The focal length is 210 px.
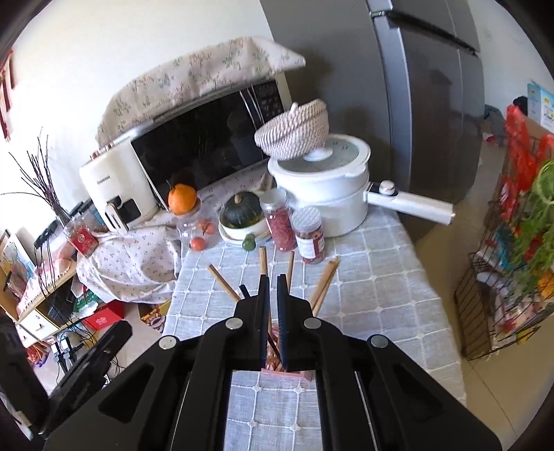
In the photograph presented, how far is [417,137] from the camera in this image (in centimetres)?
40.9

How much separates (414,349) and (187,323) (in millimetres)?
463

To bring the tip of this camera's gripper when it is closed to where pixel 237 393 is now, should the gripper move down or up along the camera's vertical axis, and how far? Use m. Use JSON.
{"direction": "down", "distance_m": 0.251}

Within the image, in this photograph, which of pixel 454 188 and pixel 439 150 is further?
pixel 454 188

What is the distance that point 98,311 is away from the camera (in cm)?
76.3

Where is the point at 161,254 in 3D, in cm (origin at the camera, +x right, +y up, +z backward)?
(-38.4, -8.6, -65.8)

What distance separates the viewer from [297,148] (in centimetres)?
40.5

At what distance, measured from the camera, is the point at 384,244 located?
43.6 cm

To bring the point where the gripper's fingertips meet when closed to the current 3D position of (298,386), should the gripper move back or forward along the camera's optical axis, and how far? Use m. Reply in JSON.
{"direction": "forward", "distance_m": 0.151}

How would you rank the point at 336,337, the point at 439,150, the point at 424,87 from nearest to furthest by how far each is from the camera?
the point at 336,337
the point at 424,87
the point at 439,150

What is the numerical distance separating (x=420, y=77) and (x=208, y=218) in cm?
71.8

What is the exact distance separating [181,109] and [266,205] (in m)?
0.352

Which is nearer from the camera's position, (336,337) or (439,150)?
(336,337)

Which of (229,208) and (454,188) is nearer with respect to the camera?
(229,208)

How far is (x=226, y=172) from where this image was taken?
620 millimetres

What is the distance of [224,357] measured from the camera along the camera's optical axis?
0.061 metres

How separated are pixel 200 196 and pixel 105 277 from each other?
490 millimetres

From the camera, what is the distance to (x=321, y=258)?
0.457 meters

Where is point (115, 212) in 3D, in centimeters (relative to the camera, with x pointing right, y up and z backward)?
(-48.1, 5.2, -52.0)

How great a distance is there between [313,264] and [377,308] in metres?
0.174

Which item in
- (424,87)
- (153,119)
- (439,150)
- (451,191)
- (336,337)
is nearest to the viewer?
(336,337)

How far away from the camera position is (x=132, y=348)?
0.720m

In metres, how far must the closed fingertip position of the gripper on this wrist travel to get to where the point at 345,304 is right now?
0.297

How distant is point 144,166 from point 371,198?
58.8cm

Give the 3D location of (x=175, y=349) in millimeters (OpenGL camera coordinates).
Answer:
(-35, -43, -62)

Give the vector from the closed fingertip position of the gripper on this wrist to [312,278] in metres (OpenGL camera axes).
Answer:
(0.083, -0.067, -0.308)

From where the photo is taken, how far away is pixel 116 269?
0.612m
